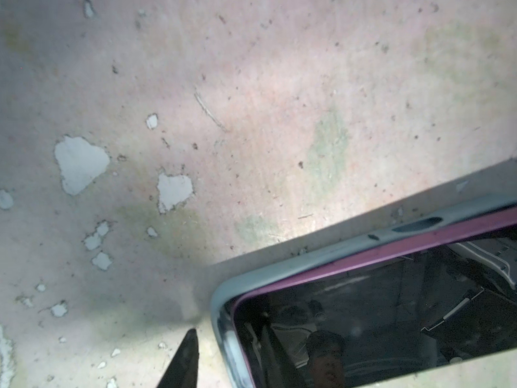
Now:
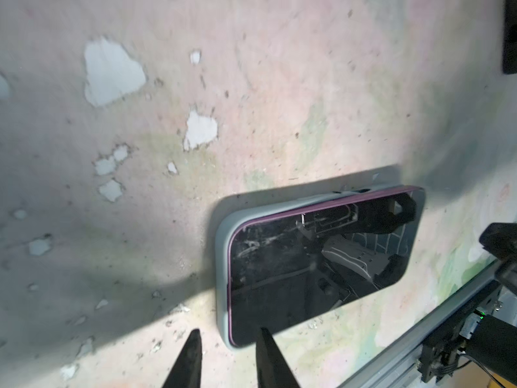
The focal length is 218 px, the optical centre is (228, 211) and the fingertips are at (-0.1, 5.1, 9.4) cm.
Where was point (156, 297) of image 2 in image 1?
[163, 347]
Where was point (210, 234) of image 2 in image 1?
[207, 290]
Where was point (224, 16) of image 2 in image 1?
[174, 66]
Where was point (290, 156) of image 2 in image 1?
[296, 192]
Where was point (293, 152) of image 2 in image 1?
[300, 186]
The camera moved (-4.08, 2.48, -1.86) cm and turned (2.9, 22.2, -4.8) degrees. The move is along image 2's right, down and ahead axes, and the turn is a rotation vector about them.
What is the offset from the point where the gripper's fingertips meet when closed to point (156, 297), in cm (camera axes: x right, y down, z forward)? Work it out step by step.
Same point in image 1: (163, 347)
Lens distortion: small
Corrected for the turn = (163, 347) rotated by (-2.9, -22.2, 4.8) degrees = (31, 388)
Shift in x = 31 − 156 = -125 px
Pixels from centre = 31 − 228 = -197 px
Depth = (focal length × move right − pixels from centre × move ahead) / shift = (218 × (-4.08) − (-197) × (-1.86)) / (-125) = (-889.44 − 366.42) / (-125) = -1255.86 / (-125) = 10.0 cm
Right of the camera ≈ -3.3 cm
Down from the camera ≈ 3.7 cm
Offset = (right, down, depth) − fingertips = (-3.3, 3.7, 10.0) − (-0.1, 5.1, 9.4) = (-3.2, -1.4, 0.6) cm
Between the fingers? maybe
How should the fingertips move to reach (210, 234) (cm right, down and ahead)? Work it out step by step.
Same point in image 1: (207, 290)
Lens distortion: small
Corrected for the turn = (207, 290) rotated by (-2.9, -22.2, 4.8) degrees = (103, 308)
Shift in x = 103 − 210 = -107 px
Pixels from centre = 103 − 228 = -125 px
Depth = (focal length × move right − pixels from centre × move ahead) / shift = (218 × (-4.08) − (-125) × (-1.86)) / (-107) = (-889.44 − 232.5) / (-107) = -1121.94 / (-107) = 10.5 cm
Right of the camera = (x − centre x) × depth / focal length = (210 − 228) × 10.5 / 218 = -0.9 cm
Down from the camera = (y − centre y) × depth / focal length = (234 − 211) × 10.5 / 218 = 1.1 cm
Offset = (right, down, depth) − fingertips = (-0.9, 1.1, 10.5) − (-0.1, 5.1, 9.4) = (-0.8, -4.0, 1.1) cm
Between the fingers? no
